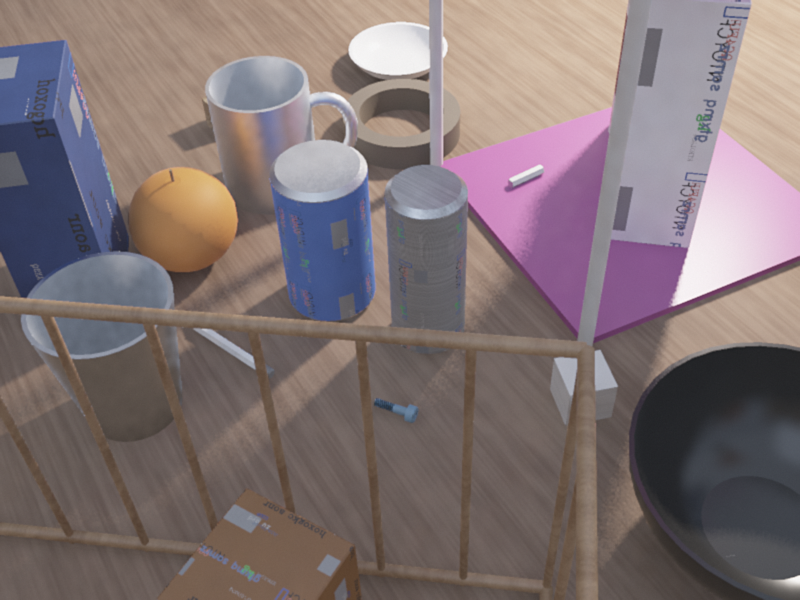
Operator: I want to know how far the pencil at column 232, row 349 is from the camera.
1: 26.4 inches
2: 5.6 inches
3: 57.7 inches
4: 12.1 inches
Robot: 1
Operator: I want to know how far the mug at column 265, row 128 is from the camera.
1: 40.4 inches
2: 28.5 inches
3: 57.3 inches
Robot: 2
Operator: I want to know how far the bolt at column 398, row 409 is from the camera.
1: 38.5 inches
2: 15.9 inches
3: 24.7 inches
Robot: 3
